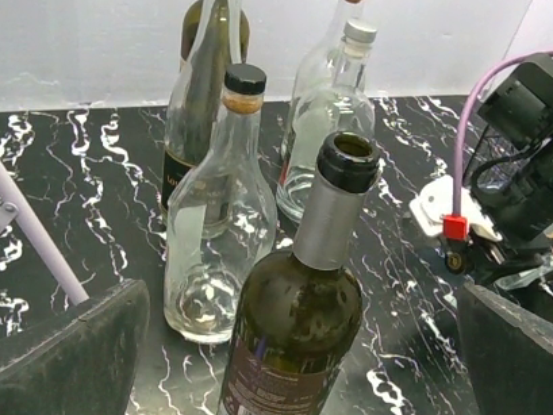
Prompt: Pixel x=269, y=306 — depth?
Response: 29.3 cm

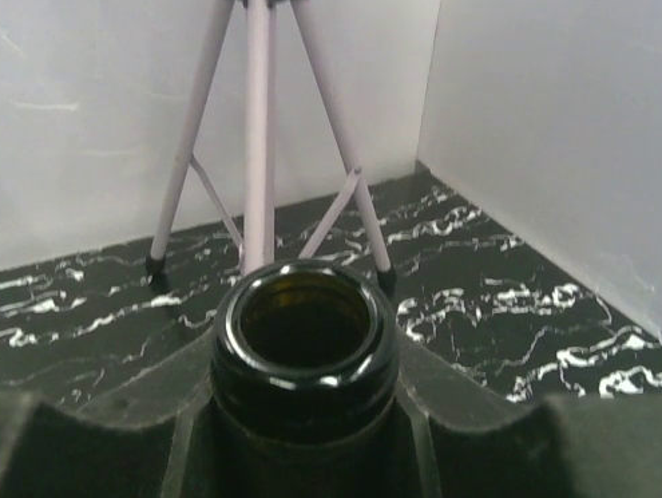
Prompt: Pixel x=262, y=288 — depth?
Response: 9.4 cm

